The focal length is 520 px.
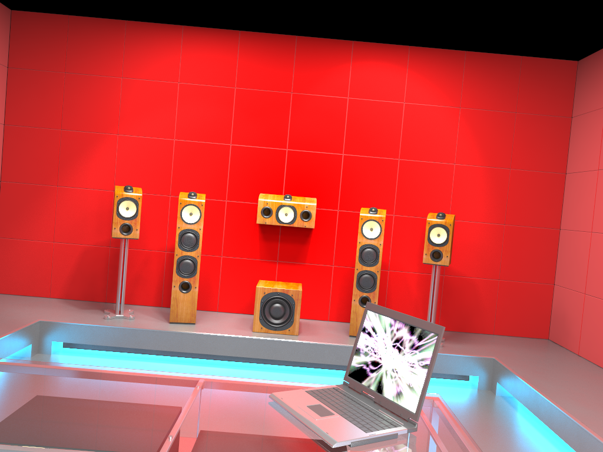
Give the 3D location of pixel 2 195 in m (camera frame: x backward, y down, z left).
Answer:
(-4.62, -0.27, 2.65)

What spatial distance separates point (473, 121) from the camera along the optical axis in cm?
464

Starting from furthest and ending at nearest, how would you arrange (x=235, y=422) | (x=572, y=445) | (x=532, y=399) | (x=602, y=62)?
(x=602, y=62)
(x=532, y=399)
(x=572, y=445)
(x=235, y=422)

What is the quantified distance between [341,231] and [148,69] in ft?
7.29

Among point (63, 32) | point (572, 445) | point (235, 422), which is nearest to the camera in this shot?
point (235, 422)

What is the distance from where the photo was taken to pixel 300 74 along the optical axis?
4603mm

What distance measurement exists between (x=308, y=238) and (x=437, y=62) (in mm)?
1923

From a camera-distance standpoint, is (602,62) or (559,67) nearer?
(602,62)

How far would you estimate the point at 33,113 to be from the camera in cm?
459

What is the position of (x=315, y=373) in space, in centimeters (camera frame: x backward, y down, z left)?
(-398, 113, -11)

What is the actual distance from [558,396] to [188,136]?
136 inches

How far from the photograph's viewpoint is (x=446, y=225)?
162 inches

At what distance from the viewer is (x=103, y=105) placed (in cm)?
460

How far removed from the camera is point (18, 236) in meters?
4.64

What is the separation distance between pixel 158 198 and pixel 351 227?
1731mm

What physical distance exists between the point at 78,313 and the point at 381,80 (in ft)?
10.6

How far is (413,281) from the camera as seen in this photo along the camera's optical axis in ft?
15.4

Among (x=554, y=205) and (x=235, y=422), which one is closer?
(x=235, y=422)

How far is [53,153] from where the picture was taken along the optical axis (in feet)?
15.1

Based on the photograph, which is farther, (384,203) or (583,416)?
(384,203)

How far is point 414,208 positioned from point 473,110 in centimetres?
101

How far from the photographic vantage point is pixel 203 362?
402cm

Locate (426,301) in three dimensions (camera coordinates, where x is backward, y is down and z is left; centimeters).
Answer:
(-470, 68, -113)
